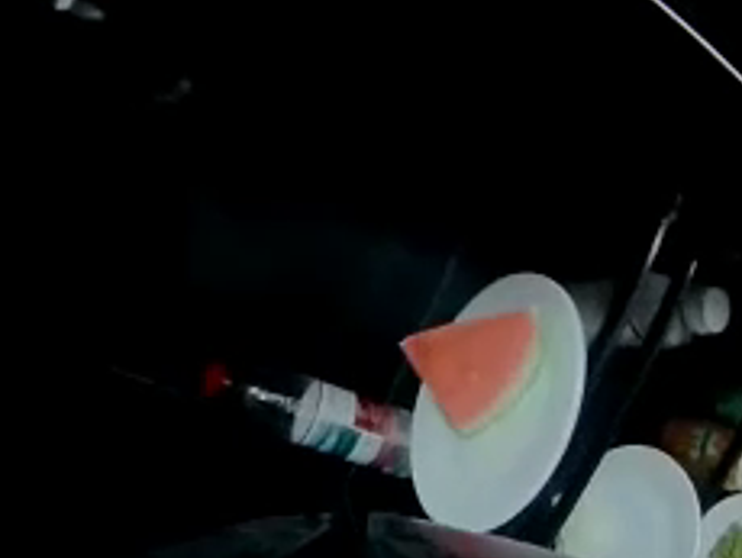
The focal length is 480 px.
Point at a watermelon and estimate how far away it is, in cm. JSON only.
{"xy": [475, 369], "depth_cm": 23.5}
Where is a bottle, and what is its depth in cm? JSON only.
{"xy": [317, 414], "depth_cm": 41.6}
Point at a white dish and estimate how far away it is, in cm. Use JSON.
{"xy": [511, 449], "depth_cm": 23.0}
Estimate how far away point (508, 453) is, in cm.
23.1
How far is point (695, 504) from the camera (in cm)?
29.8
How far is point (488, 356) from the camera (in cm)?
23.3
